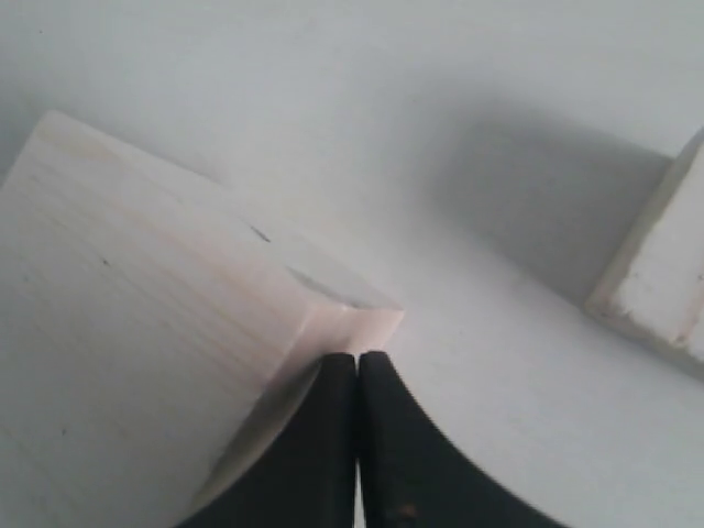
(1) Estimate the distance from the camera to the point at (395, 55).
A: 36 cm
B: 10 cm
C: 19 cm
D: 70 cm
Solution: C
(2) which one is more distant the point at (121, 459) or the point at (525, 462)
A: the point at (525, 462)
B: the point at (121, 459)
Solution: A
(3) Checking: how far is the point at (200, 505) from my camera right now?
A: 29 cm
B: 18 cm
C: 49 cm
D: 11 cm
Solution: D
